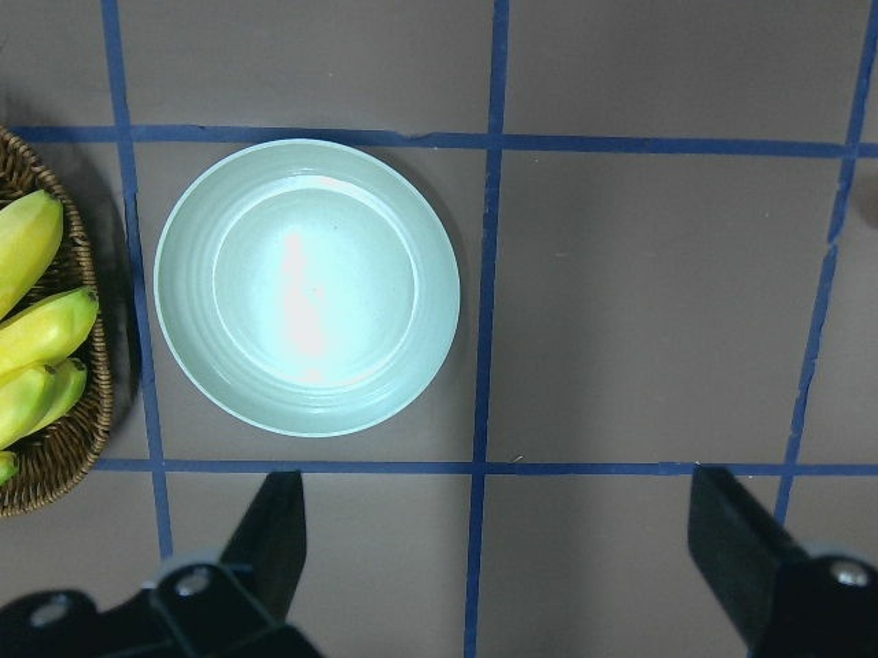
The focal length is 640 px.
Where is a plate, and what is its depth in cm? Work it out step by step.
Position in the image: (306, 287)
Endpoints: (152, 289), (460, 289)
Span in the image = 460 - 152 = 308 px
Real span ~ 19.7 cm
Depth = focal length * real span / span in the image = 640 * 19.7 / 308 = 40.9 cm
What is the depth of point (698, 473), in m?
0.142
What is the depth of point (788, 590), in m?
0.101
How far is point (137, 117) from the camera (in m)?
0.405
